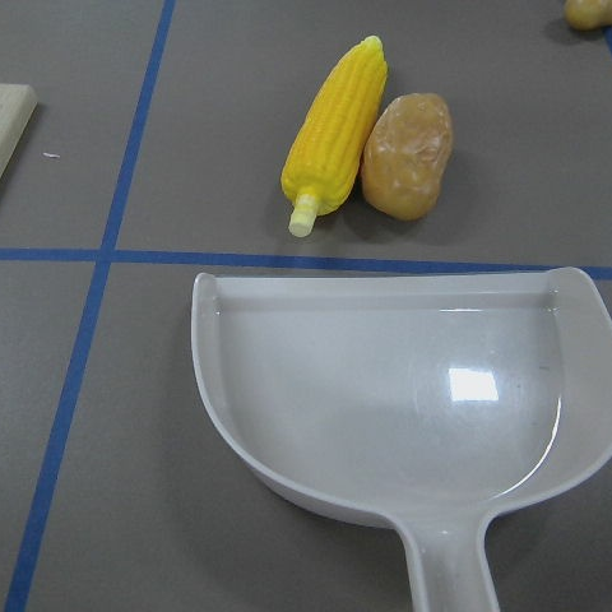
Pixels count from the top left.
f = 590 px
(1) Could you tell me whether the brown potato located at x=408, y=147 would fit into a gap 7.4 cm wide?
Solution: yes
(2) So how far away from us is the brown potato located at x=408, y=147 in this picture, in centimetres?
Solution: 39.1 cm
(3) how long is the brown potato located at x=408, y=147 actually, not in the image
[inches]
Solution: 3.5 in
